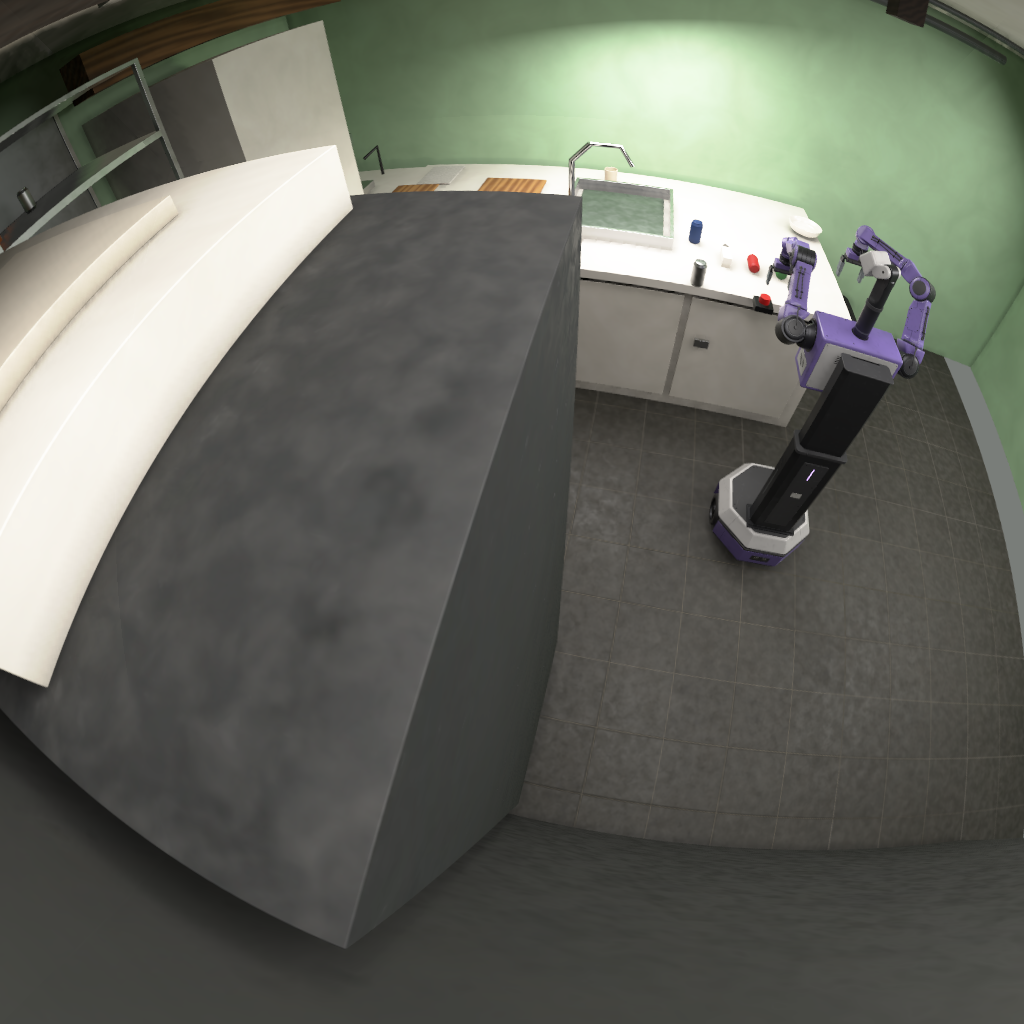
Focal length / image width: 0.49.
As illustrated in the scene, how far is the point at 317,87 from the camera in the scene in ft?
5.46

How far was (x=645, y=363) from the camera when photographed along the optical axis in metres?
2.67

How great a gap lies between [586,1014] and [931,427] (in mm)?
4009

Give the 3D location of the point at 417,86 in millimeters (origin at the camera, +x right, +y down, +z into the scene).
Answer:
(-647, -2913, 2554)

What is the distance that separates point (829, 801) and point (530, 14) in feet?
14.89

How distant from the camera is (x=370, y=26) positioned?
7.056ft

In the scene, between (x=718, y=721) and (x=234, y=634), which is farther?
(x=718, y=721)

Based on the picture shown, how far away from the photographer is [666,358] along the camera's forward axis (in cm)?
259.2

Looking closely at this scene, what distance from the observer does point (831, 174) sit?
7.722 feet

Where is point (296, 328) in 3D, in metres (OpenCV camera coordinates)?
(-0.210, -0.179, 0.439)

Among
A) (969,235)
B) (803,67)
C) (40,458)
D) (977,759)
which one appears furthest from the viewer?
(969,235)

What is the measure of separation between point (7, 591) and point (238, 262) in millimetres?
365

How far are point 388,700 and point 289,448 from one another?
0.21 m

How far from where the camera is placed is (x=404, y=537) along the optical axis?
31.5cm

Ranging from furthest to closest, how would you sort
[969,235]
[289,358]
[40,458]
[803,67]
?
[969,235] > [803,67] > [289,358] > [40,458]

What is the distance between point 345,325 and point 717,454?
8.609 ft

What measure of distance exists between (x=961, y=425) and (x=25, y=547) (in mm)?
4576

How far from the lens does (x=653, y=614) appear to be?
225.9 cm

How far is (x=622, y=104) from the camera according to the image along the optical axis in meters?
2.43

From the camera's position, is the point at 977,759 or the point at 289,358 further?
the point at 977,759

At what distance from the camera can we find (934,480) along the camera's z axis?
8.247 feet

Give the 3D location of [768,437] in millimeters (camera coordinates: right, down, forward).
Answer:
(1537, -446, 2739)

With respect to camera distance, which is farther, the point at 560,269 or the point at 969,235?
the point at 969,235
